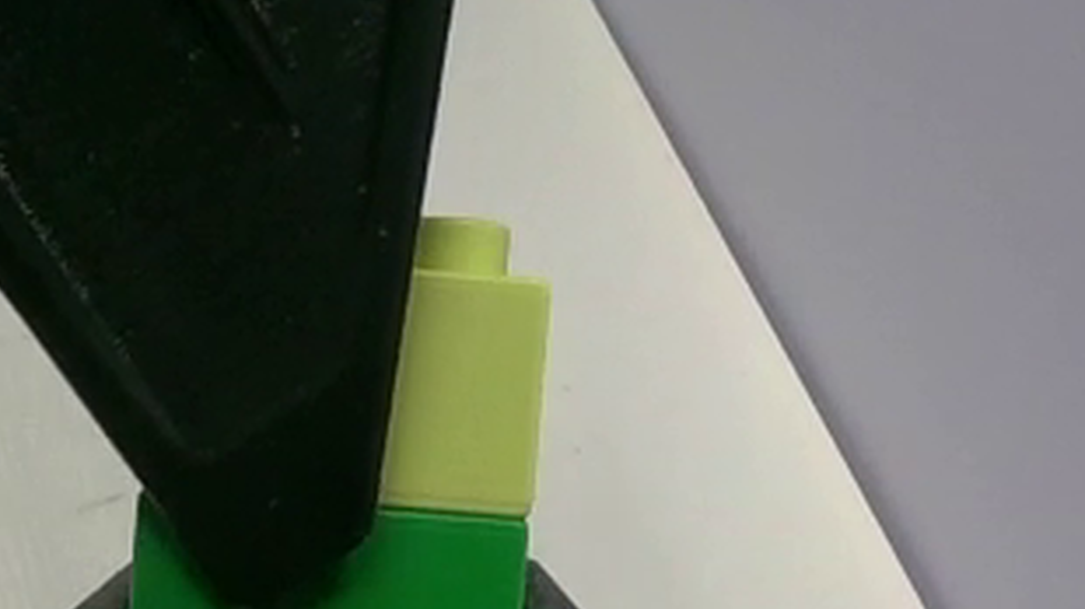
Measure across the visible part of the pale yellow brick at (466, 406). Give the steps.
Actual size ≈ 2.5 cm
Endpoints: (456, 512), (485, 223)
Size in pixels = √((485 − 456)² + (512 − 223)²) = 290 px
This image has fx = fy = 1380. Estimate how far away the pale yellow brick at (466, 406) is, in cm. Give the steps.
Depth = focal length × actual size ÷ size in pixels = 1380 × 2.5 ÷ 290 = 11.9 cm
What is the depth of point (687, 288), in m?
0.598
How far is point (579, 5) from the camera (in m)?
0.651
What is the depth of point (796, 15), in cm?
58.4
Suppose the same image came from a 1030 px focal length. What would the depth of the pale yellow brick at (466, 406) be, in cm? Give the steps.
Depth = focal length × actual size ÷ size in pixels = 1030 × 2.5 ÷ 290 = 8.9 cm
